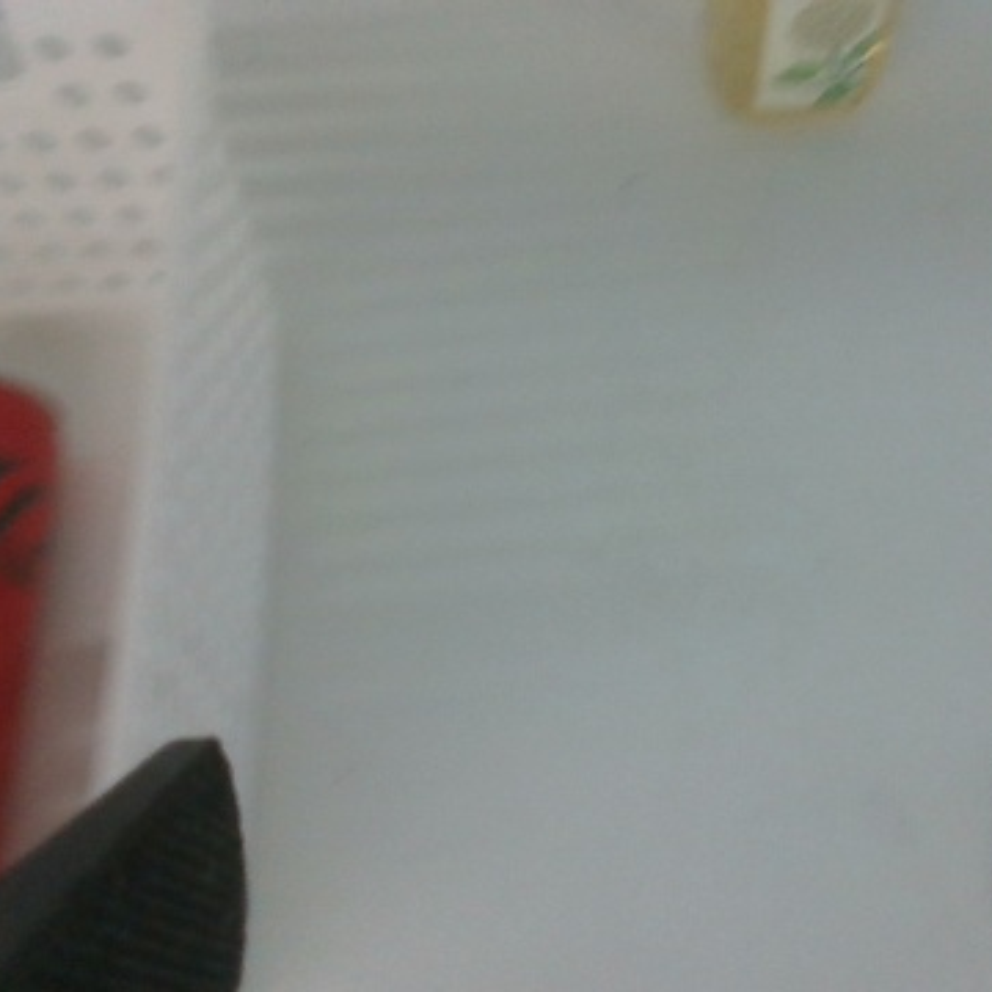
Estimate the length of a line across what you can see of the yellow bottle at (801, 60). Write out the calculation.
True size ≈ 5.9 cm
Opposite edges: (712, 60), (883, 60)
Size in pixels = 883 - 712 = 171 px
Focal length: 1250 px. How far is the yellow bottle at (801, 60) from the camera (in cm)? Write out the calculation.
Distance from the camera = focal length * true size / size in pixels = 1250 * 5.9 / 171 = 43.1 cm
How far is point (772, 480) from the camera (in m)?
0.413
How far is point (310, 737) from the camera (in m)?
0.375
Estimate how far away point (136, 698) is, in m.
0.234
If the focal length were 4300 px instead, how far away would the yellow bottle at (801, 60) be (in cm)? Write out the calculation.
Distance from the camera = focal length * true size / size in pixels = 4300 * 5.9 / 171 = 148.4 cm
